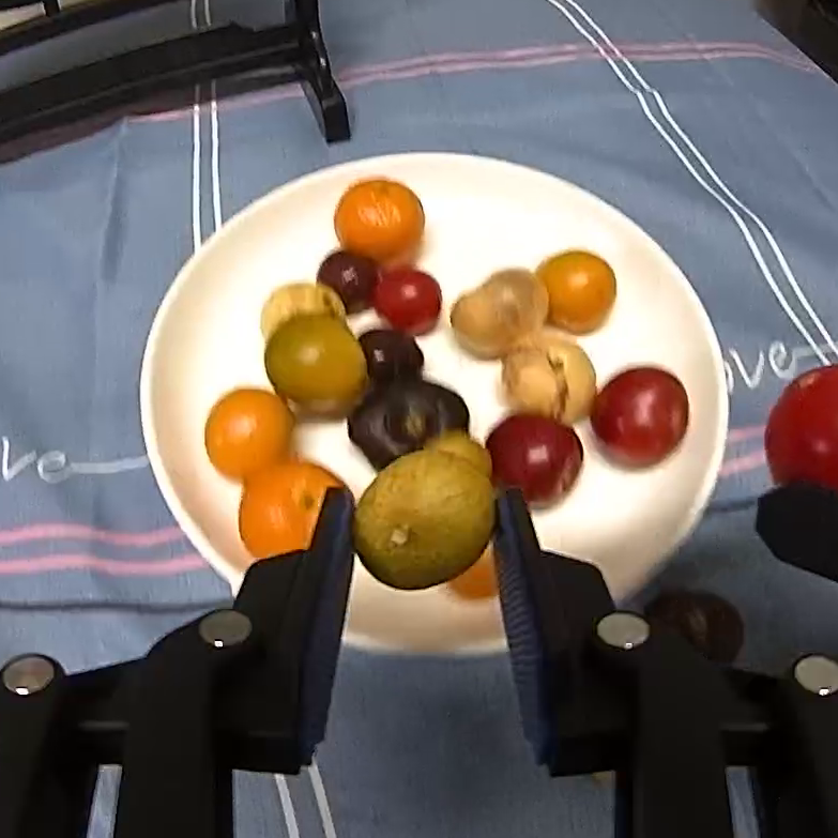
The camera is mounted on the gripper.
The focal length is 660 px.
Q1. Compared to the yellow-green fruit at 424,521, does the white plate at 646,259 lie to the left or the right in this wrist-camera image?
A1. right

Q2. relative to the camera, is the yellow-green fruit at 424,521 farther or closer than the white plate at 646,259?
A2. closer

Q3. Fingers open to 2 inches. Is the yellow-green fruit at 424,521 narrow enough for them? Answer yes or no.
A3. yes

